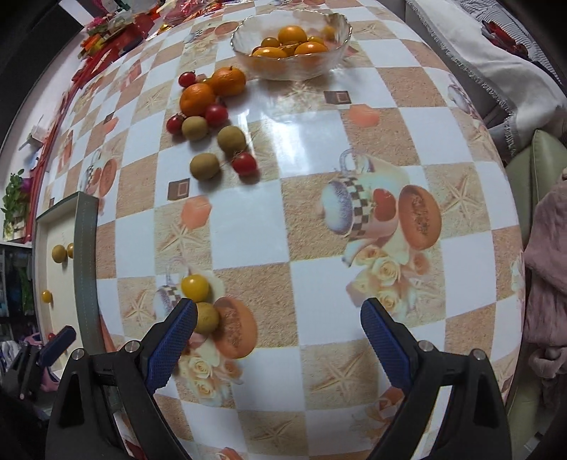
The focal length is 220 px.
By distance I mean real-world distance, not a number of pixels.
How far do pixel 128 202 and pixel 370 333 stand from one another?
24.9 cm

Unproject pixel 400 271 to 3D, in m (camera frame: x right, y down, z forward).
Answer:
(0.092, 0.023, 0.145)

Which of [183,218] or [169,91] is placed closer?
[183,218]

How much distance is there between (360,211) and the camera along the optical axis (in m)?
0.156

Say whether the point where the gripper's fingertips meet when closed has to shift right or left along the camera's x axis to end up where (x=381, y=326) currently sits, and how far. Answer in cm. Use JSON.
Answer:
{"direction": "right", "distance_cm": 4.4}

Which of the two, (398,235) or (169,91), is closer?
(398,235)

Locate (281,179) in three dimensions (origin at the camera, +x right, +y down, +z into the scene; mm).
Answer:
(2, -50, 169)

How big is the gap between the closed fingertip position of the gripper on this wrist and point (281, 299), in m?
0.030

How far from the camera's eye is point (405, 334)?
2.87 inches

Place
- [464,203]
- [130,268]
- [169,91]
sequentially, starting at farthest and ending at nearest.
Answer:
1. [169,91]
2. [130,268]
3. [464,203]

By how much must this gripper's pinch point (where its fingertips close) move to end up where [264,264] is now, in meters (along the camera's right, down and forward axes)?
(-0.012, -0.019, 0.034)

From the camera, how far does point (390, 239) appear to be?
0.149 meters

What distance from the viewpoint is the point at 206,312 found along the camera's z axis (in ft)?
0.482

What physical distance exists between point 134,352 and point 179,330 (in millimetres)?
25

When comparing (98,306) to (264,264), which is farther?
(98,306)

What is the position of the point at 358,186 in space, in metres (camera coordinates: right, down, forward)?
(0.062, -0.043, 0.158)

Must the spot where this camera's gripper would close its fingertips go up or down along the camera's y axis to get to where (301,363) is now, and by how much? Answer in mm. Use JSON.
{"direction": "down", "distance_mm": 58}

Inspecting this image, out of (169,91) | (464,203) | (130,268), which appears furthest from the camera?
(169,91)

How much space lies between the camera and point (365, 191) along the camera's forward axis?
0.157 meters

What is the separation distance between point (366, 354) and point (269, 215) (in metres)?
0.133

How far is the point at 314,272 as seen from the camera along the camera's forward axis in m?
0.157

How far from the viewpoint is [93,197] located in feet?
0.646

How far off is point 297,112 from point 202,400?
285 mm

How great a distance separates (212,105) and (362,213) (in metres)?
0.165

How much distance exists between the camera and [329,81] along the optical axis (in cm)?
17.4

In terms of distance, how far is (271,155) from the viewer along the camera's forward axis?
17.3 centimetres

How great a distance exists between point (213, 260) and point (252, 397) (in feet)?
0.406
